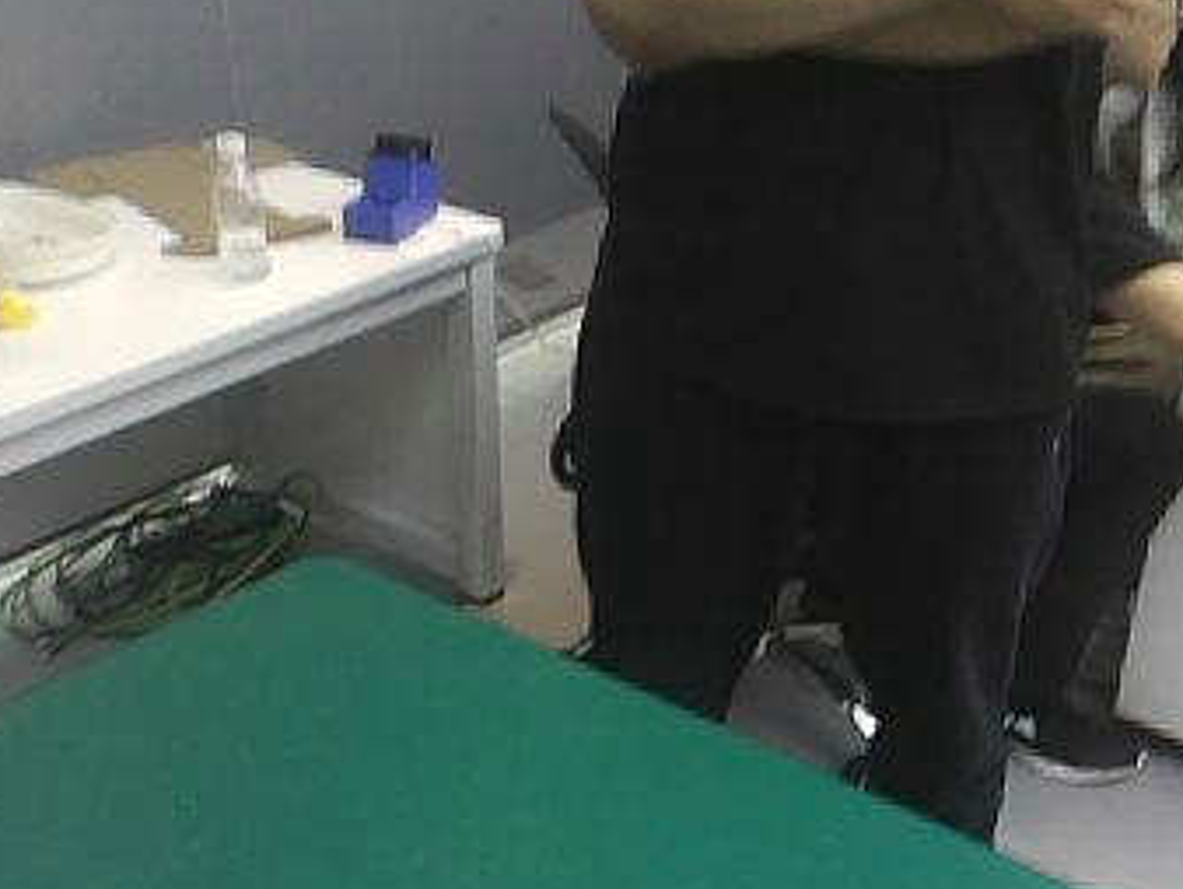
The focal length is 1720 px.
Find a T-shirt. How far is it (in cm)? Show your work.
Location: (848, 239)
Opposite edges: (607, 232), (1083, 232)
Size in pixels = 1083 - 607 = 476 px
Actual size ≈ 38.0 cm
Depth = focal length * actual size / size in pixels = 1720 * 38.0 / 476 = 137.3 cm
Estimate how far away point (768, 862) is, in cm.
93.1
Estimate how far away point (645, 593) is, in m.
1.570
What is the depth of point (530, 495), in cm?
296.5
